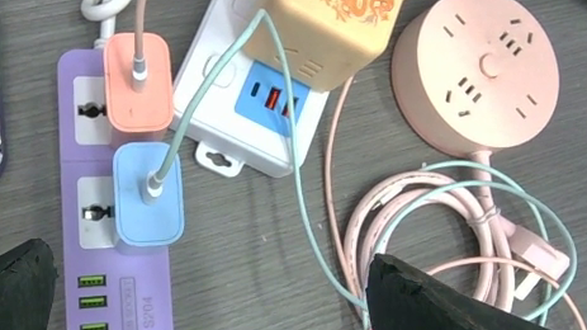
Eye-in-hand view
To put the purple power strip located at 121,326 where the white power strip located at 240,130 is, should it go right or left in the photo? right
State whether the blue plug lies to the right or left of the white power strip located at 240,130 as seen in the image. left
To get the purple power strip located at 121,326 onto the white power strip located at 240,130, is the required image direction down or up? up
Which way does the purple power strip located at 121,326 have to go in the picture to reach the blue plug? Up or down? up
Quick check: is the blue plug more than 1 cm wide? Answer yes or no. yes
